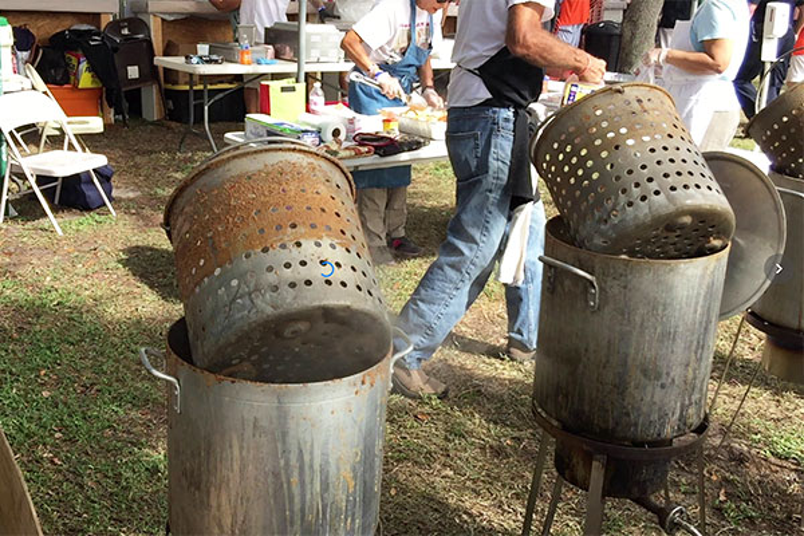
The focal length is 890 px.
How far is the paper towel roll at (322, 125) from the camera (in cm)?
521.1
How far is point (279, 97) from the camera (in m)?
5.430
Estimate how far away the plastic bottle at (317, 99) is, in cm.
573.4
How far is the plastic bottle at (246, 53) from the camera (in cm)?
852.3
